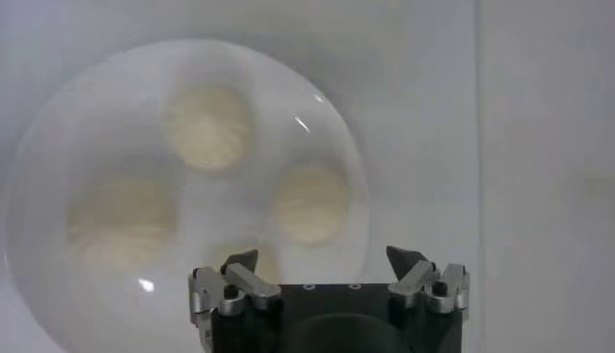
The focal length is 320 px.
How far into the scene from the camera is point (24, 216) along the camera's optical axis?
24.5 cm

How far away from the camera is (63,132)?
0.257 m

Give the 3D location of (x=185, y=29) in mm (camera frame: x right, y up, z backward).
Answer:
(-120, 148, -304)

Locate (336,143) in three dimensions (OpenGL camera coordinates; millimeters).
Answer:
(28, 41, -336)

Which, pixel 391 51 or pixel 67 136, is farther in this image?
pixel 391 51

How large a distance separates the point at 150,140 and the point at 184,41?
0.095 m

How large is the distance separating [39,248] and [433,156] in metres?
0.412

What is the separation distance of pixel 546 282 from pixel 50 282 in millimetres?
608

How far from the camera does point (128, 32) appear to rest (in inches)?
11.33

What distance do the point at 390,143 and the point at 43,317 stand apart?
369 mm

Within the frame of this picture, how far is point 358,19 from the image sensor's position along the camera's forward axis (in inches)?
14.55

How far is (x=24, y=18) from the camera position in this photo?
0.861 feet

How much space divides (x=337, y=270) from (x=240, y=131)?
18.0cm

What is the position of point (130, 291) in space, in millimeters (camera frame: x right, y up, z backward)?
(-160, -97, -280)

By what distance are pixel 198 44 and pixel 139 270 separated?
0.214 metres

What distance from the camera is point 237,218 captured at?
31.6 centimetres

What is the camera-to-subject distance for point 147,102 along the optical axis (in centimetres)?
28.4

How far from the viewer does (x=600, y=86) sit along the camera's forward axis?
0.515 meters

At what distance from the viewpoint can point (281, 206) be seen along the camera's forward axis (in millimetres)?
330

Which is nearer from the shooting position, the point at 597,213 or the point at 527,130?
the point at 527,130

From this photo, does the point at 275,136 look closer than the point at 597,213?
Yes

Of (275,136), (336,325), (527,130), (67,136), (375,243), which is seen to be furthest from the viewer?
(527,130)

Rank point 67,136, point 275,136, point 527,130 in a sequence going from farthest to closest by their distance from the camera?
point 527,130
point 275,136
point 67,136
